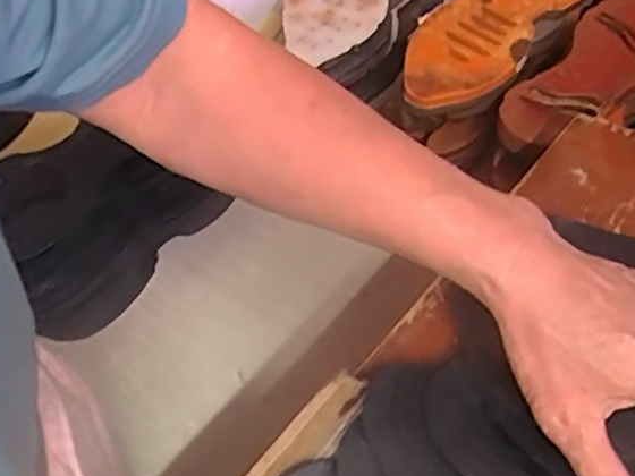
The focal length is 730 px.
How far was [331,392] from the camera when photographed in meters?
0.379

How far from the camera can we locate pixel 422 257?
0.353 m

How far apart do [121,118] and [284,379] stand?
0.305 m

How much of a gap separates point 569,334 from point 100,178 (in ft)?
1.250

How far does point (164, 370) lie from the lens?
62.8 centimetres

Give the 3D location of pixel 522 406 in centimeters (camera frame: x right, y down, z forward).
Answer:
(10.3, 8.4, 36.5)

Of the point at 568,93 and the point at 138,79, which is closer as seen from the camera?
the point at 138,79

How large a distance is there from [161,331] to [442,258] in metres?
0.362

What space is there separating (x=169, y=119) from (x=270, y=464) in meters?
0.175

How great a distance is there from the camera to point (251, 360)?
2.086 feet

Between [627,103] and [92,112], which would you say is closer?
[92,112]

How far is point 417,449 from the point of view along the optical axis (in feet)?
1.140

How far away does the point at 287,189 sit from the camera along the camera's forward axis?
36.9 centimetres

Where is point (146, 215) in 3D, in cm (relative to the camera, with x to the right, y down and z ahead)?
(-14.1, -2.0, 63.5)

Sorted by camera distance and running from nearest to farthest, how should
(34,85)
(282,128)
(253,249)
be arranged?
(34,85) < (282,128) < (253,249)

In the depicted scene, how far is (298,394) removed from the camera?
61.3 centimetres

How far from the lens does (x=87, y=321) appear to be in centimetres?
64.9

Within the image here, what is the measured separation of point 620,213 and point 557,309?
0.154 m

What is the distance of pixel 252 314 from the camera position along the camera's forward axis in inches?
25.99

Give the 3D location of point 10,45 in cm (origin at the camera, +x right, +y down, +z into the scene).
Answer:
(-12.0, -7.6, 30.0)

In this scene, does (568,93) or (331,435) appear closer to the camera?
(331,435)

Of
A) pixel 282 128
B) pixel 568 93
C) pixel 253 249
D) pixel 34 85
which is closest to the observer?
pixel 34 85

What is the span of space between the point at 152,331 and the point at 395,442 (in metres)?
0.346
